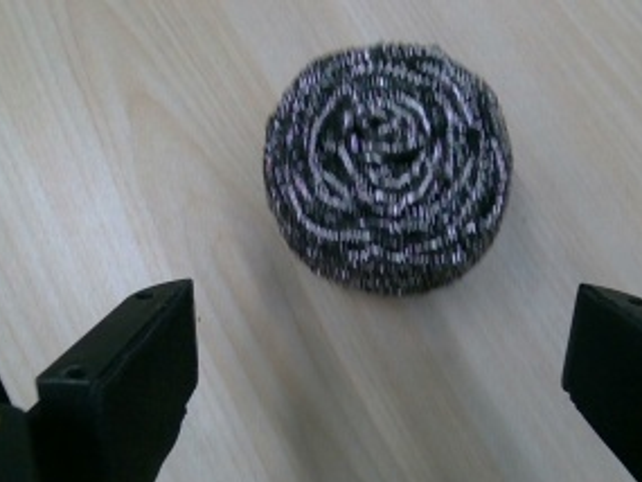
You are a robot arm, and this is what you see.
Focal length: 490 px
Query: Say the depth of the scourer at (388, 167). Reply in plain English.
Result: The distance from the camera to the scourer at (388, 167) is 10.4cm.
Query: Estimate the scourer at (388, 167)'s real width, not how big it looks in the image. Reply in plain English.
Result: The real width of the scourer at (388, 167) is roughly 5.4cm.
